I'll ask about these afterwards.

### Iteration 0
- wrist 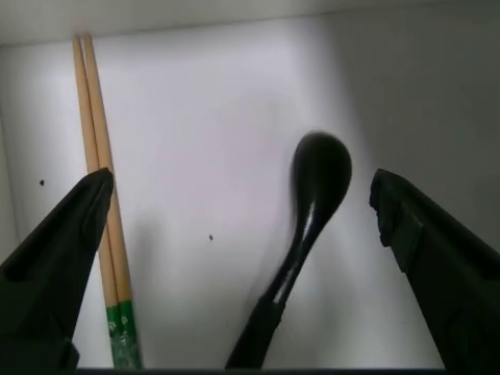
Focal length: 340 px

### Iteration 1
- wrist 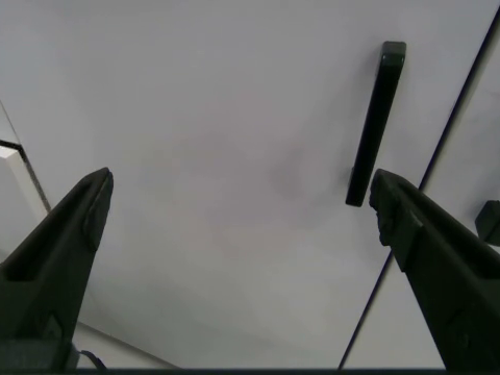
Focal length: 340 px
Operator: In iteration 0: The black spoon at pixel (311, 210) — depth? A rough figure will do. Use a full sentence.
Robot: The distance from the camera to the black spoon at pixel (311, 210) is 19 centimeters.
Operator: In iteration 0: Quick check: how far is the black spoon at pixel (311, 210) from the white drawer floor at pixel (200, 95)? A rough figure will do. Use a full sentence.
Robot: The actual distance between the black spoon at pixel (311, 210) and the white drawer floor at pixel (200, 95) is close to 10 centimeters.
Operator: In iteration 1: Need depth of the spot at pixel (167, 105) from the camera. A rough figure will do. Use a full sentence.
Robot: The spot at pixel (167, 105) sits 26 centimeters from the camera.
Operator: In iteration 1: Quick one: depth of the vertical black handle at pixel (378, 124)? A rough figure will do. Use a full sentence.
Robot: The vertical black handle at pixel (378, 124) is at a depth of 20 centimeters.
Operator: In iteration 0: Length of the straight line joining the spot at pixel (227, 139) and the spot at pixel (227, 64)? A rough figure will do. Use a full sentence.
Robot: The Euclidean distance from the spot at pixel (227, 139) to the spot at pixel (227, 64) measures 5 centimeters.
